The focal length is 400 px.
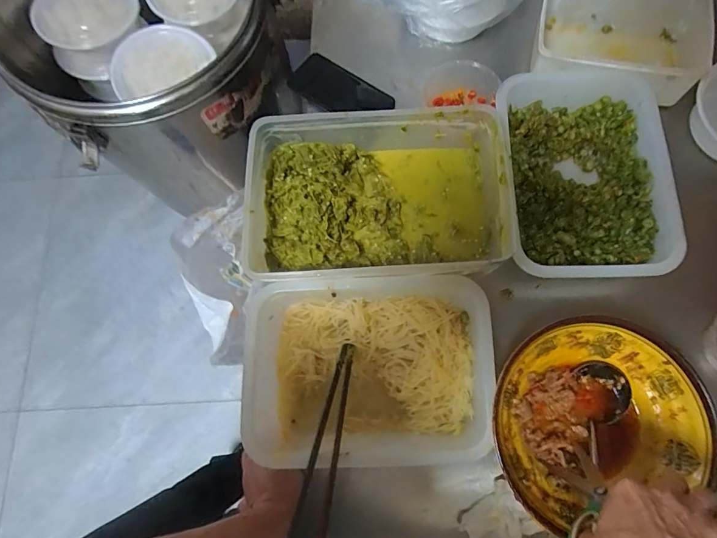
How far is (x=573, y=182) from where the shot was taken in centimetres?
55.4

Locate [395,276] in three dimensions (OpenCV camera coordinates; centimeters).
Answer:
(4.6, 0.9, 47.5)

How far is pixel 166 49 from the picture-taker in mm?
707

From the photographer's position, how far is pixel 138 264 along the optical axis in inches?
58.43

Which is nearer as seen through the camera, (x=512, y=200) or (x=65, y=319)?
(x=512, y=200)

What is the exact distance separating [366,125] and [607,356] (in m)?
0.42

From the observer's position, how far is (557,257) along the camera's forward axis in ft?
1.60

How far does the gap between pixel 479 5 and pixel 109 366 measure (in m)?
1.45

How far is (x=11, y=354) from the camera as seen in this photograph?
147.7cm

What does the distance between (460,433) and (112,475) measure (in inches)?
49.93

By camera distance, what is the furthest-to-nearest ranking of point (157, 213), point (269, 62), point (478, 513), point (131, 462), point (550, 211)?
point (157, 213) > point (131, 462) > point (269, 62) > point (550, 211) > point (478, 513)

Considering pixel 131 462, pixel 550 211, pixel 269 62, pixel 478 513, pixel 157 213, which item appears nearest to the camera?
pixel 478 513

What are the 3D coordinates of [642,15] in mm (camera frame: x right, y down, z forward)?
(440, -390, 585)

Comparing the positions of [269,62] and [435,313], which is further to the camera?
[269,62]

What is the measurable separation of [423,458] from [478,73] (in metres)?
0.52

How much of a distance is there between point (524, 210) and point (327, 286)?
0.879 ft

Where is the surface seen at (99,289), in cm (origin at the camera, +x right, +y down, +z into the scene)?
(-85.3, 7.0, 142.5)

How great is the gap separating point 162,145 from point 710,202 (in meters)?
0.89

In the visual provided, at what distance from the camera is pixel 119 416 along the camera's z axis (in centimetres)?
133.8

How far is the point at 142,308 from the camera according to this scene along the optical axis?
4.541 feet

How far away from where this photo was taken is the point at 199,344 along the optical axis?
133.4cm

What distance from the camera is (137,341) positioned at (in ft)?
4.53

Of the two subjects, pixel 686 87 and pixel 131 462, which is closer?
pixel 686 87
